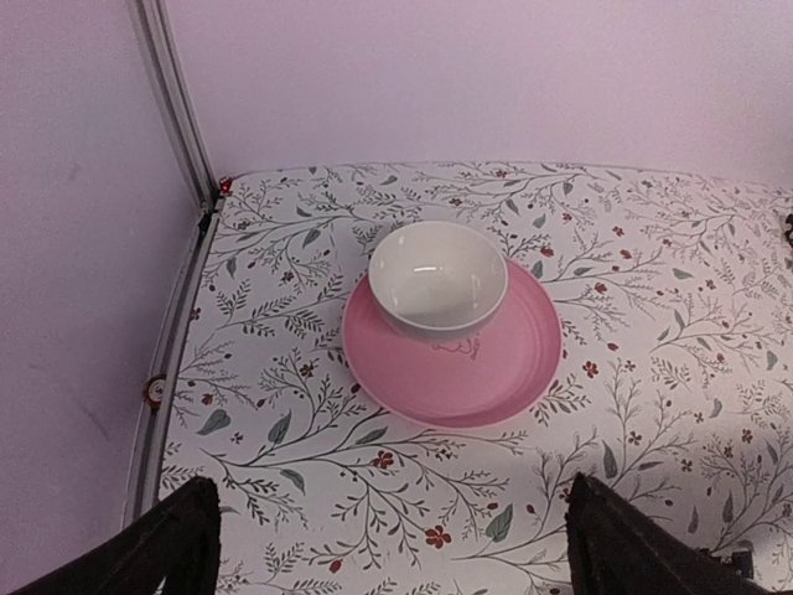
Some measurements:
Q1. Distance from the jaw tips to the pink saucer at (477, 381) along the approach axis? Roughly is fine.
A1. 9 inches forward.

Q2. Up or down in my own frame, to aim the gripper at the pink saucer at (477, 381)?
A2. Move the gripper down.

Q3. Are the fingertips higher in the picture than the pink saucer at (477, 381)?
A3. No.

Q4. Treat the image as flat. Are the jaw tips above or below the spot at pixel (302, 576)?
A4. In the image, the jaw tips are above the spot at pixel (302, 576).

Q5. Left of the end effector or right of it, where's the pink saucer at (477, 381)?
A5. It's right for the pink saucer at (477, 381).

